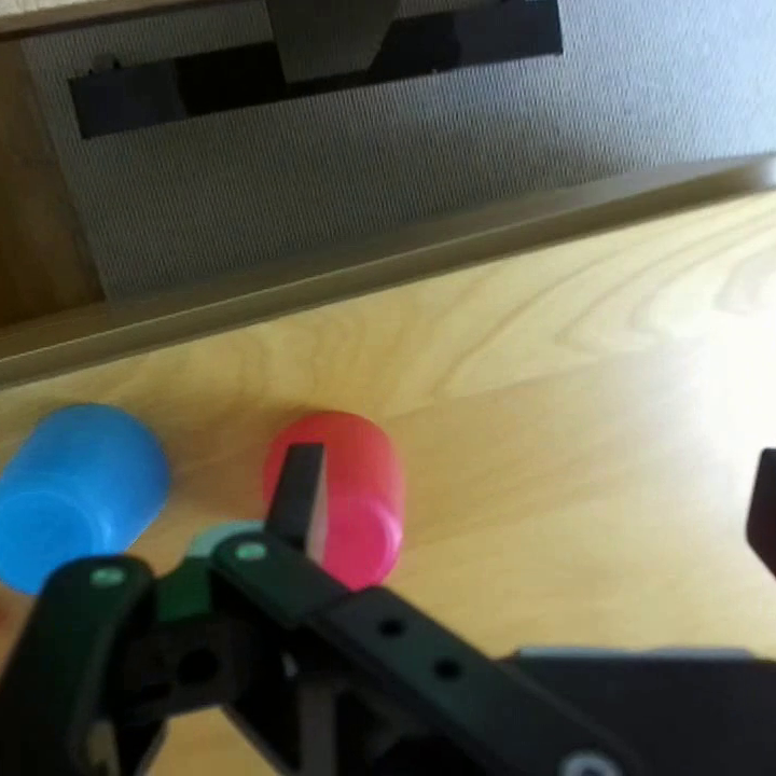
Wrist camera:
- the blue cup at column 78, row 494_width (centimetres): 6.6
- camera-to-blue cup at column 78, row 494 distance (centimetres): 33.0
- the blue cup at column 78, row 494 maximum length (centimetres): 10.0
